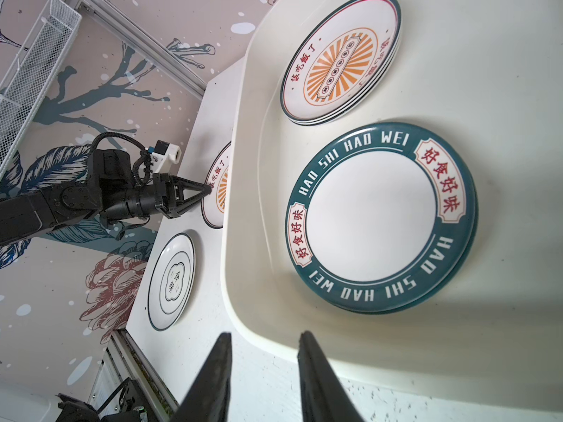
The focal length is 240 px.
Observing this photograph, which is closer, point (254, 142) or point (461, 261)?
point (461, 261)

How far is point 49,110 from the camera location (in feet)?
1.691

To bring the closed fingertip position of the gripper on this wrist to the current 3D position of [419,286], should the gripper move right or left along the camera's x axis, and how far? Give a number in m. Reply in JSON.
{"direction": "right", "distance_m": 0.115}

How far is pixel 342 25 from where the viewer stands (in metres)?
0.352

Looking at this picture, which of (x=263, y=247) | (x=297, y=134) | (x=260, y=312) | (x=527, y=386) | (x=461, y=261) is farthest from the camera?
(x=297, y=134)

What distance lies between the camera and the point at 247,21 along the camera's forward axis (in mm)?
544

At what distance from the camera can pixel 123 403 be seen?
0.443 meters

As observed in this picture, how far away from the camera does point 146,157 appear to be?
1.518ft

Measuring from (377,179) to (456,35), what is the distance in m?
0.163

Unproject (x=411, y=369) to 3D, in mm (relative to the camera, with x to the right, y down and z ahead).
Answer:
(67, 78, 131)

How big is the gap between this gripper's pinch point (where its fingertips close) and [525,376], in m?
0.113

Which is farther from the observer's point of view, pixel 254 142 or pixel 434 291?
pixel 254 142

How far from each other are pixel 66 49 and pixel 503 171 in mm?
793

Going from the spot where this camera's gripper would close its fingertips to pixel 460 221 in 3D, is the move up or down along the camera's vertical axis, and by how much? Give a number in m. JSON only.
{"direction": "up", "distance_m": 0.042}

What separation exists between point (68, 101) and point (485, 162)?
79.3 cm

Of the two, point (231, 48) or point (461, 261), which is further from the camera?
point (231, 48)

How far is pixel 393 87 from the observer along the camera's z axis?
0.288 metres

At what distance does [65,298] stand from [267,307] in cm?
60.4

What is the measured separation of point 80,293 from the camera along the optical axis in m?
0.568

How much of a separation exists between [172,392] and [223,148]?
44.2 centimetres

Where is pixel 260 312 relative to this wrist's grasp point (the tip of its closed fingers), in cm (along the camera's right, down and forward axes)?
(-1.4, 4.5, 14.3)

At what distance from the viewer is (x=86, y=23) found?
21.89 inches

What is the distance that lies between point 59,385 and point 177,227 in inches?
18.19

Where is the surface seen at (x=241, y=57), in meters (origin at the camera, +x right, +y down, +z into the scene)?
(-0.111, -0.391, 0.635)

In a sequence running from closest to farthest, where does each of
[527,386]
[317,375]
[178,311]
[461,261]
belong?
[317,375]
[527,386]
[461,261]
[178,311]

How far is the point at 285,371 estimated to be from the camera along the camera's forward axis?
27.1cm

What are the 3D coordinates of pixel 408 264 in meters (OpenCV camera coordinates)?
(0.106, 0.042, 0.209)
